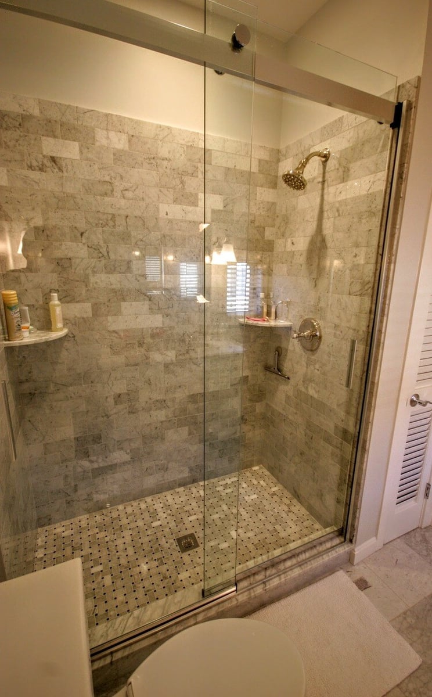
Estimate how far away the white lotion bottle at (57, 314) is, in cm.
162.0
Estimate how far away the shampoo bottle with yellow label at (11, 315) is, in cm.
143.0
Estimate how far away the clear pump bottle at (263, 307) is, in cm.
217.2
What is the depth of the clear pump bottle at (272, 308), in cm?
218.2
